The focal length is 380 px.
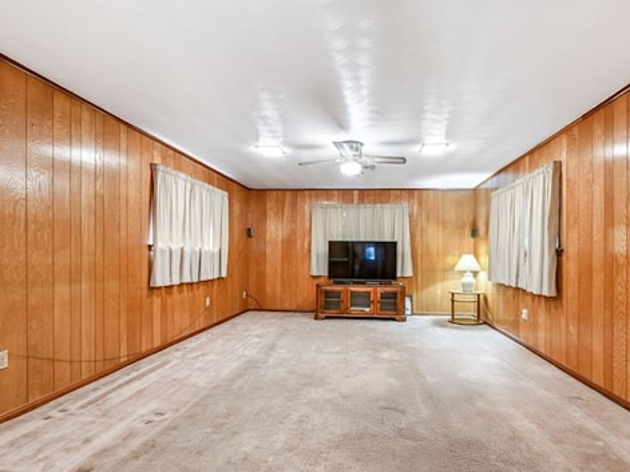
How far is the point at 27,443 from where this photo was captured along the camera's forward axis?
2368 mm

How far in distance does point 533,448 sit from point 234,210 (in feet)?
19.3

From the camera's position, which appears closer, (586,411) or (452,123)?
(586,411)

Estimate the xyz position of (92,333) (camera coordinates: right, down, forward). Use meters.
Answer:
(-1.95, 0.87, 3.47)

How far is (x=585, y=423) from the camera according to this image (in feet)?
7.91

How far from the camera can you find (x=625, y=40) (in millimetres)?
2162

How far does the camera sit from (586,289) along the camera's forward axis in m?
3.23

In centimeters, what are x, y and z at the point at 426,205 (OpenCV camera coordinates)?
(218, -59, 724)

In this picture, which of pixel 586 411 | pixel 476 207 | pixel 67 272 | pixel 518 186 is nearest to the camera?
pixel 586 411

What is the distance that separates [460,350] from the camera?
14.4 ft

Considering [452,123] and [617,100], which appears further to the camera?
[452,123]

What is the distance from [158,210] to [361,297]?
3716 millimetres

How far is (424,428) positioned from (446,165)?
3872mm

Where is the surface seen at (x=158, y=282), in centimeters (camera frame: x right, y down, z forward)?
(-176, 54, 440)

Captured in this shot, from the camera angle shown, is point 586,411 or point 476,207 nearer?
point 586,411

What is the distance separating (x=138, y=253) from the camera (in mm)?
4180

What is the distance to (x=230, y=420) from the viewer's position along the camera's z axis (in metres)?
2.61

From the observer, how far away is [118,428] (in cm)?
253

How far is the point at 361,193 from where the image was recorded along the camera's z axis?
7429 millimetres

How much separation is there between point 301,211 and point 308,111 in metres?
4.23

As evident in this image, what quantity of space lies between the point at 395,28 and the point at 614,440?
283cm

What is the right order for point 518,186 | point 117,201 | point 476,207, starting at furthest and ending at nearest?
point 476,207, point 518,186, point 117,201

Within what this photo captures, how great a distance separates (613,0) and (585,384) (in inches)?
116
